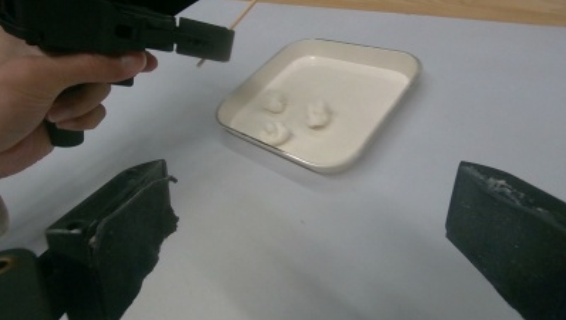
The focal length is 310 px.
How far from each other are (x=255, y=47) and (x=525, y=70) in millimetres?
285

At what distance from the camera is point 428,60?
0.975 ft

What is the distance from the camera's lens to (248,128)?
0.958ft

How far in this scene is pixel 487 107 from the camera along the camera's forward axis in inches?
9.51

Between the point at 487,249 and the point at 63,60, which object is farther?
the point at 63,60

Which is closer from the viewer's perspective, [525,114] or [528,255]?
[528,255]

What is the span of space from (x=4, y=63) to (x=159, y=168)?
171mm

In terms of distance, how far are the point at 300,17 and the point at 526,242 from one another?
1.373 feet

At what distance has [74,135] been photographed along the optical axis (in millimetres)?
225

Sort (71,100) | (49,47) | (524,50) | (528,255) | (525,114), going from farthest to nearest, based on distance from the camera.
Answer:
(524,50)
(525,114)
(71,100)
(49,47)
(528,255)

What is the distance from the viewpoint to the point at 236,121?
0.305m

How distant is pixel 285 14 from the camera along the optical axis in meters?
0.445

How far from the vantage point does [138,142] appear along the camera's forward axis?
32.2 cm

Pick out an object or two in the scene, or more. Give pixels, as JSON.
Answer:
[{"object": "skewer", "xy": [251, 3]}]

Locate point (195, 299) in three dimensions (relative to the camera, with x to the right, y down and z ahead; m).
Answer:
(-0.056, 0.089, 0.196)

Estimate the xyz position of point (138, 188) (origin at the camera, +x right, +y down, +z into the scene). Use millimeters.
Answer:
(-34, 7, 73)

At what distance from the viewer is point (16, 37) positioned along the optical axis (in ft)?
0.606

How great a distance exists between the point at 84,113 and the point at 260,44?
24.7 centimetres
